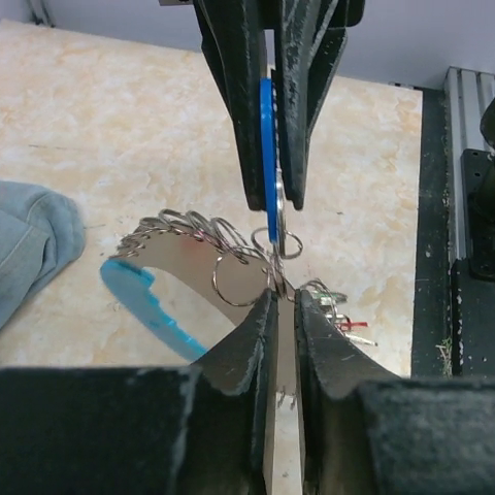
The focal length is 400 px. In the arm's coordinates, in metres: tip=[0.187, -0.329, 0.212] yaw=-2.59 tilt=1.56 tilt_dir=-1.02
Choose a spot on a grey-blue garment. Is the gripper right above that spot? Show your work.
Grey-blue garment: at (17, 232)
Where the gripper would land: (285, 439)
Offset right in the image ≈ -0.230 m
Offset up in the image ≈ 0.144 m
Image right, in the arm's axes = (cos(yaw), sin(yaw)) = (cos(-2.59), sin(-2.59)) = (-0.852, -0.524)
Image up, in the arm's axes = (-sin(yaw), cos(yaw)) = (0.524, -0.852)
Move = offset right × image right + offset up × image up = -0.230 × (-0.852, -0.524) + 0.144 × (0.524, -0.852) = (0.271, -0.002) m
Goal = tip + move = (0.187, -0.329) + (0.271, -0.002) = (0.458, -0.331) m
Length of the move = √(0.271² + (-0.002)²) = 0.271 m
Lined up (within 0.02 m)? 0.271 ≥ 0.02, so no
